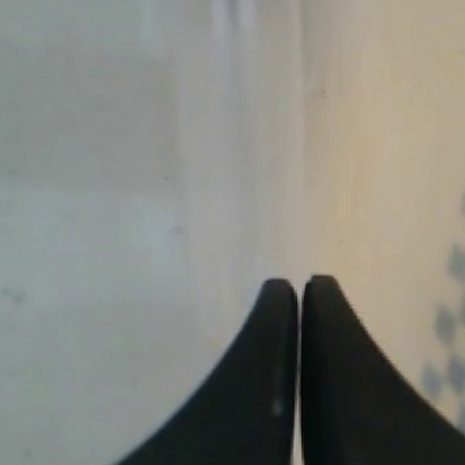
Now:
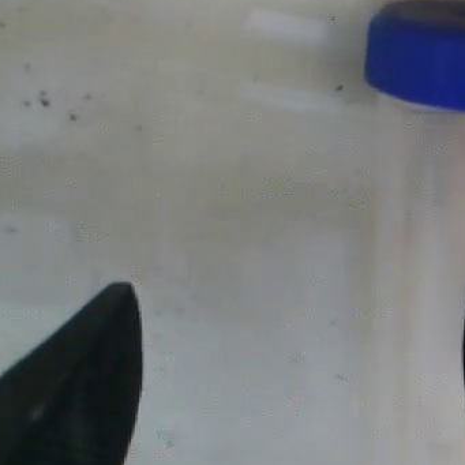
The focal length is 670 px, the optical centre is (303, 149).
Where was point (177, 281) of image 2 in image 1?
[69, 132]
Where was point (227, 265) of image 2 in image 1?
[113, 115]
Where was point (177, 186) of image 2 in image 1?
[62, 40]
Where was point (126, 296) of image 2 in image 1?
on the gripper
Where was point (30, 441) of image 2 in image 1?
on the gripper
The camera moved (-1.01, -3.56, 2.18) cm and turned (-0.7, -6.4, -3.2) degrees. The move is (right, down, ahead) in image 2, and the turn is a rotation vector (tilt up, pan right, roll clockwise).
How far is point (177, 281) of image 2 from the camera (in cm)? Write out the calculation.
Match in image 1: (69, 132)
Lens distortion: small
Corrected for the turn = (69, 132) rotated by (0.7, 6.4, 3.2) degrees = (151, 114)
Shift in y = 114 - 281 = -167 px
Pixels from centre = 114 - 149 = -35 px
Depth = (focal length * move down - pixels from centre * move ahead) / shift = (670 * (-3.56) - (-35) * 2.18) / (-167) = (-2385.2 - (-76.3)) / (-167) = -2308.9 / (-167) = 13.8 cm
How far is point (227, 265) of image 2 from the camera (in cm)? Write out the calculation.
Match in image 1: (113, 115)
Lens distortion: small
Corrected for the turn = (113, 115) rotated by (0.7, 6.4, 3.2) degrees = (194, 99)
Shift in y = 99 - 265 = -166 px
Pixels from centre = 99 - 149 = -50 px
Depth = (focal length * move down - pixels from centre * move ahead) / shift = (670 * (-3.56) - (-50) * 2.18) / (-166) = (-2385.2 - (-109)) / (-166) = -2276.2 / (-166) = 13.7 cm
